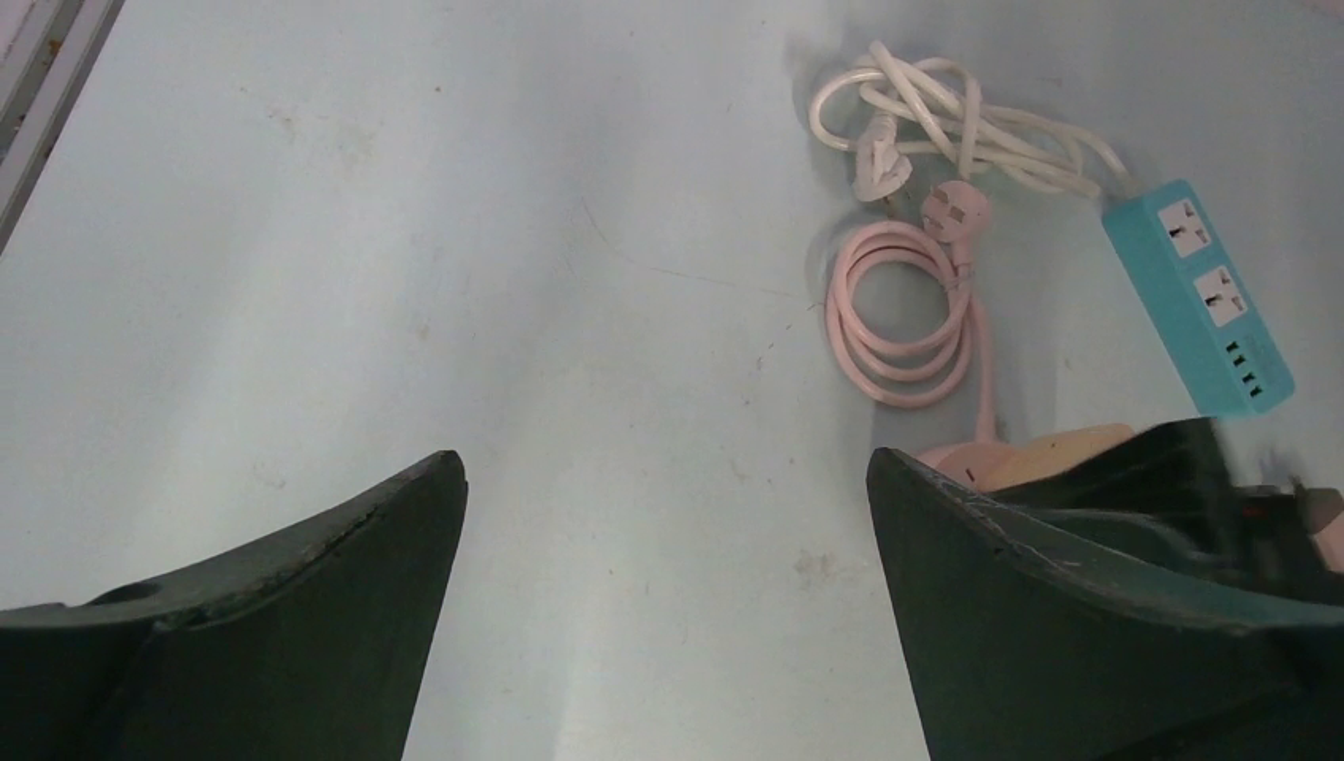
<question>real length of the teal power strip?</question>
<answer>approximately 15 centimetres</answer>
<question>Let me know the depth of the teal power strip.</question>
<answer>approximately 43 centimetres</answer>
